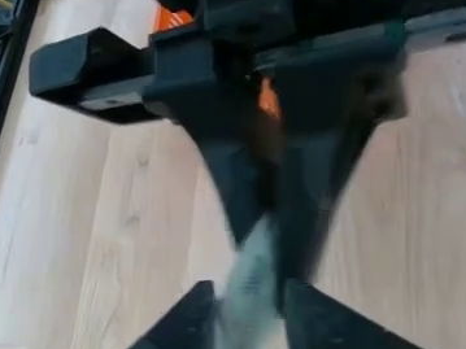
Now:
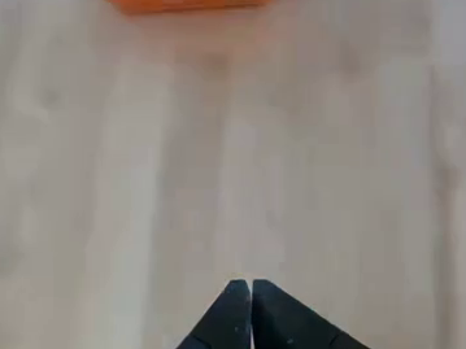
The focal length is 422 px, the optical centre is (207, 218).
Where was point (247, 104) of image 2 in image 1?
[339, 224]
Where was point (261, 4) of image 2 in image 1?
hidden
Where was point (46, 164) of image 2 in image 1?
[119, 299]
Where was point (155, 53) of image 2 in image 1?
hidden
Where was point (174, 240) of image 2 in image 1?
out of view
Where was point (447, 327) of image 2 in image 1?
out of view
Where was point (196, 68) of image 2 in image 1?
hidden
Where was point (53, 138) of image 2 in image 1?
[127, 270]
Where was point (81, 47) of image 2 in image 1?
[152, 169]
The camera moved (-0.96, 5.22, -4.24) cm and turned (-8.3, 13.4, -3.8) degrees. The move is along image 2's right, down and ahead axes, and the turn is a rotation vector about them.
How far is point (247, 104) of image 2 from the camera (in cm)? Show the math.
Same point in image 1: (339, 224)
Lens distortion: small
With the camera's turn undone = (339, 224) rotated by (8.3, -13.4, 3.8) degrees = (238, 169)
Shift in y = 169 − 104 = 65 px
Pixels from centre = 169 − 218 = -49 px
Depth = (focal length × move down − pixels from centre × move ahead) ÷ shift = (422 × 5.22 − (-49) × (-4.24)) ÷ 65 = (2202.84 − 207.76) ÷ 65 = 1995.08 ÷ 65 = 30.7 cm
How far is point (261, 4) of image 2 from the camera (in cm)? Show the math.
Same point in image 1: hidden, so can't triangulate
Depth ≈ 32.5 cm
